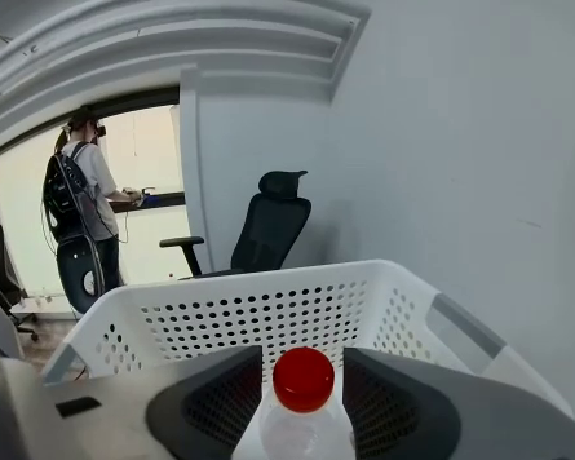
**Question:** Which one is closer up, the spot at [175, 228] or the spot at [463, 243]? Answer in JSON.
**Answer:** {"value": "spot at [463, 243]"}

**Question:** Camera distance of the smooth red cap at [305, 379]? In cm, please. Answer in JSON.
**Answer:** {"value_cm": 7.8}

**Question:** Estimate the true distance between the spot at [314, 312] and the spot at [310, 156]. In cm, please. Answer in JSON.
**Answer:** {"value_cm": 130.4}

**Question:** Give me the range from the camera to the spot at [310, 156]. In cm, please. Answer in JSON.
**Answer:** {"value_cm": 136.9}

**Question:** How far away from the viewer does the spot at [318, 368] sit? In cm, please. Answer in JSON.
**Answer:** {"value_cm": 8.1}

